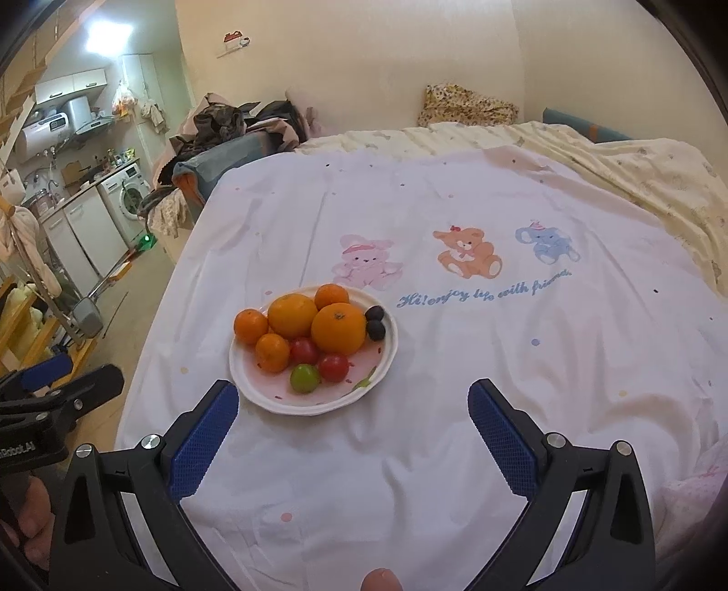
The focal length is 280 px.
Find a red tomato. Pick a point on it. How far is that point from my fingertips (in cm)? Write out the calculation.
Where the fingertips would meet: pixel (355, 379), depth ≈ 12.9 cm
Red tomato: pixel (332, 366), depth ≈ 28.7 cm
Ahead = object depth − fingertip depth = 28.7 − 12.9 = 15.8 cm
Right of the fingertips ≈ -2.3 cm
Down from the fingertips ≈ 3.0 cm
Straight-line distance = √(ahead² + right² + down²) = √(15.8² + (-2.3)² + 3.0²) = 16.2 cm
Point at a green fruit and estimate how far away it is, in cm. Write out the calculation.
Pixel: (304, 376)
Edge pixels: (305, 363), (305, 393)
Apparent size = 393 − 363 = 30 px
Physical size ≈ 3.2 cm
Depth = focal length × physical size / apparent size = 280 × 3.2 / 30 = 29.9 cm
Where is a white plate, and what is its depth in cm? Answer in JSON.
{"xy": [266, 390], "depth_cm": 28.5}
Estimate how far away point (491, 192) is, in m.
0.555
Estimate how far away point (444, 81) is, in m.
1.196
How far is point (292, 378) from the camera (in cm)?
28.5
